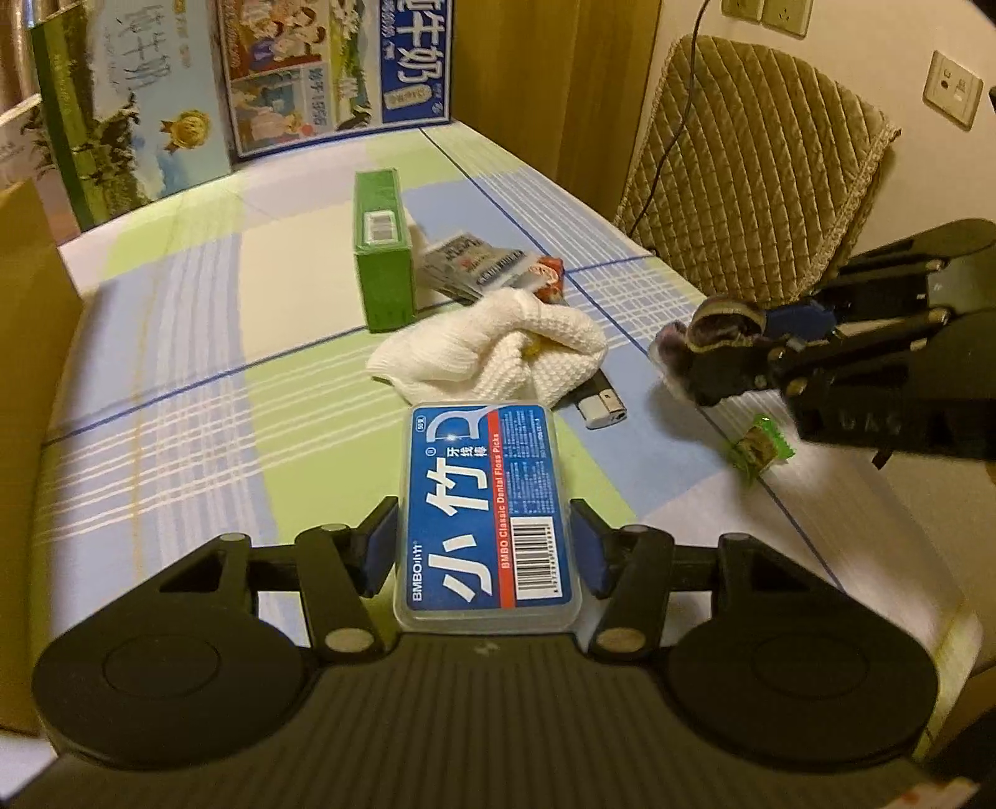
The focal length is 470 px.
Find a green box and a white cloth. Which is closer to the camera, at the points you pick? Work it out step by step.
Green box: pixel (381, 243), depth ≈ 23.3 cm
White cloth: pixel (482, 352), depth ≈ 20.7 cm
Compare the depths: 20.7 < 23.3
Closer: white cloth
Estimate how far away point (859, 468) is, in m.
0.214
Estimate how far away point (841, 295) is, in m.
0.150
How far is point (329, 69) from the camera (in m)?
0.421
